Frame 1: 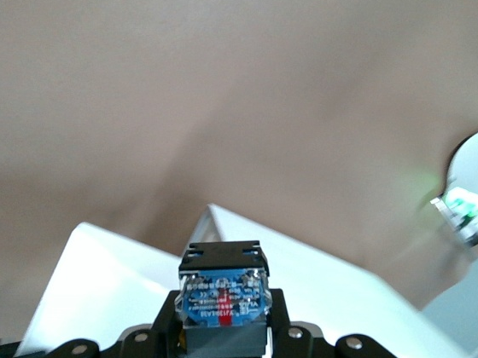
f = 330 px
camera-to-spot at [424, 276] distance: 68.4 cm
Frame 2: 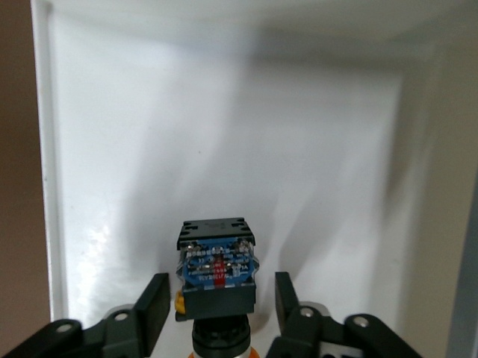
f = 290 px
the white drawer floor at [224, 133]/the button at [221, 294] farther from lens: The white drawer floor
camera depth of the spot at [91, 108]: 14.4 cm
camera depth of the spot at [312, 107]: 15.9 cm
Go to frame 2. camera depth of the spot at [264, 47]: 15.0 cm
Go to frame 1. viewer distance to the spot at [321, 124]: 53.4 cm
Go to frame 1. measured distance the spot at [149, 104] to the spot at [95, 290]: 26.4 cm
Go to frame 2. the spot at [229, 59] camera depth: 14.9 cm
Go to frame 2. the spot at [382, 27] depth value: 14.6 cm
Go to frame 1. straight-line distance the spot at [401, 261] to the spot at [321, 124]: 34.6 cm
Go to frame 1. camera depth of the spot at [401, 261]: 65.8 cm
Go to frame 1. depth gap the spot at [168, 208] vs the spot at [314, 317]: 18.7 cm
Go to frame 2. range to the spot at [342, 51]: 15.5 cm
